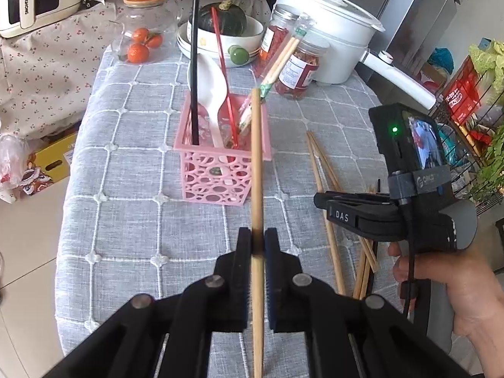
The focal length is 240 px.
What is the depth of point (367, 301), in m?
0.064
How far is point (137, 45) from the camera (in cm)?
34.1
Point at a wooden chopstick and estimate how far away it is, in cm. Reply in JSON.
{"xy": [257, 276], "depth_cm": 12.6}
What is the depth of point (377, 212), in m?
0.150
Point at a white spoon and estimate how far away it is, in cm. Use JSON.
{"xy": [210, 79], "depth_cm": 19.8}
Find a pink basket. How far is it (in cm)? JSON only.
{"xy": [217, 176], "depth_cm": 21.1}
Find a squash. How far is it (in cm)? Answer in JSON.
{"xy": [232, 17], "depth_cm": 35.2}
